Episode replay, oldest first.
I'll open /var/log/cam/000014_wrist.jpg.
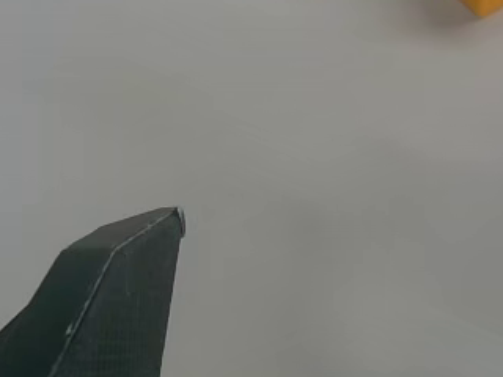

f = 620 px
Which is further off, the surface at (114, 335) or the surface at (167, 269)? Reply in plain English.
The more distant is the surface at (167, 269).
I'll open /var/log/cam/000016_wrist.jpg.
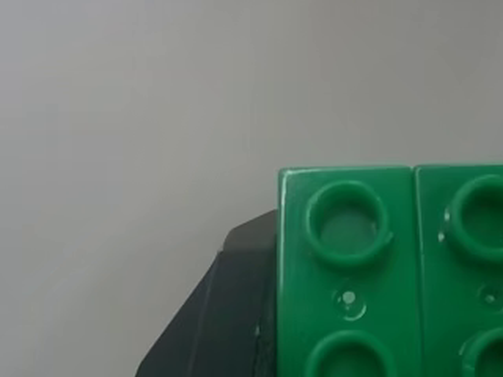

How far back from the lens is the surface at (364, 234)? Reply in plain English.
The camera is 75mm from the surface at (364, 234).
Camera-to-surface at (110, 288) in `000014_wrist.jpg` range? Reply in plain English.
Roughly 72mm from the viewpoint.
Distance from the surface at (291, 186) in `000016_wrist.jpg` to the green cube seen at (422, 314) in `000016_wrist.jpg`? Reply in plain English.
They're about 23mm apart.
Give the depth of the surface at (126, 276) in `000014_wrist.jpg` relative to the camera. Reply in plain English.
Roughly 77mm.
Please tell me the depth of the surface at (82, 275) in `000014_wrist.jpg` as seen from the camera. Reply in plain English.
Looks like 70mm.
